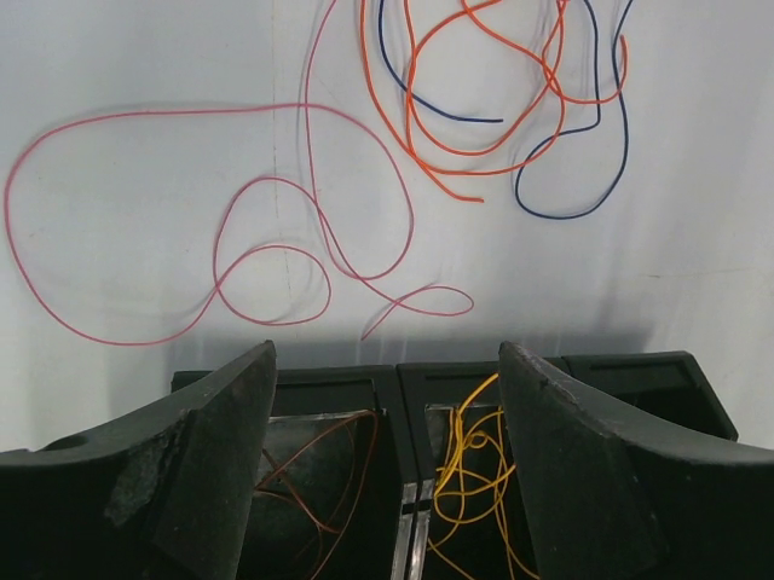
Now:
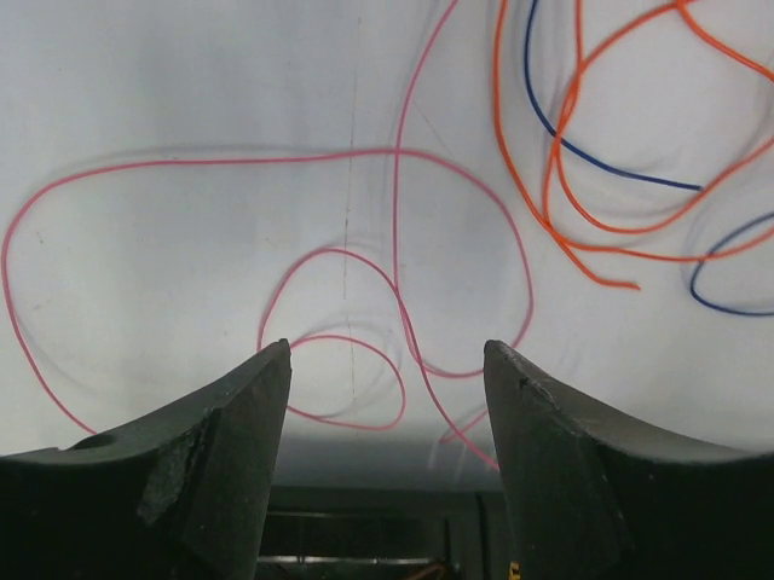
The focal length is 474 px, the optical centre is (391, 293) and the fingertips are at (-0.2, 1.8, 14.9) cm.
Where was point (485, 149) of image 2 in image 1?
[364, 102]
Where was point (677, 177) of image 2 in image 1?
[492, 120]
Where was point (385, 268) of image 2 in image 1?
[306, 190]
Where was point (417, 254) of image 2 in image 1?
[328, 180]
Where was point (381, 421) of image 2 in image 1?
[313, 313]
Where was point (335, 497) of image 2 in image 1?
[285, 373]
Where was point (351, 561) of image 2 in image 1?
[303, 418]
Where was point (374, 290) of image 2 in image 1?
[299, 209]
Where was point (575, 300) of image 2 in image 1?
[441, 212]
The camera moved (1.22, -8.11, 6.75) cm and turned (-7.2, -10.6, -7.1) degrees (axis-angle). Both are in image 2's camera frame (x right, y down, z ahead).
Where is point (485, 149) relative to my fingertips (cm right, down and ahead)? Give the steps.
Match in image 1: (364, 102)
Lens distortion: small
Corrected for the turn = (364, 102) rotated by (7.2, 10.6, 7.1) degrees = (483, 29)
Disparity in y = 29 - 149 = -120 px
Pixels from centre = 29 - 293 = -264 px
Depth = (focal length * move down - pixels from centre * move ahead) / disparity = (474 * (-8.11) - (-264) * 6.75) / (-120) = (-3844.14 - (-1782)) / (-120) = -2062.14 / (-120) = 17.2 cm
Right of the camera = (x - centre x) * depth / focal length = (485 - 391) * 17.2 / 474 = 3.4 cm
Down from the camera = (y - centre y) * depth / focal length = (149 - 293) * 17.2 / 474 = -5.2 cm
Offset = (right, down, depth) - fingertips = (3.4, -5.2, 17.2) - (-0.2, 1.8, 14.9) = (3.6, -7.0, 2.3) cm
If I closed now, would that point be between the fingertips? no
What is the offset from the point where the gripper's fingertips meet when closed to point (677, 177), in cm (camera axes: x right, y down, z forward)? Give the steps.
Match in image 1: (492, 120)
Lens distortion: small
Corrected for the turn = (492, 120) rotated by (7.2, 10.6, 7.1) degrees = (625, 56)
Disparity in y = 56 - 177 = -121 px
Pixels from centre = 56 - 293 = -237 px
Depth = (focal length * move down - pixels from centre * move ahead) / disparity = (474 * (-8.11) - (-237) * 6.75) / (-121) = (-3844.14 - (-1599.75)) / (-121) = -2244.39 / (-121) = 18.5 cm
Right of the camera ≈ 11.3 cm
Down from the camera ≈ -4.6 cm
Offset = (right, down, depth) - fingertips = (11.3, -4.6, 18.5) - (-0.2, 1.8, 14.9) = (11.5, -6.4, 3.6) cm
If I closed now, would that point be between the fingertips? no
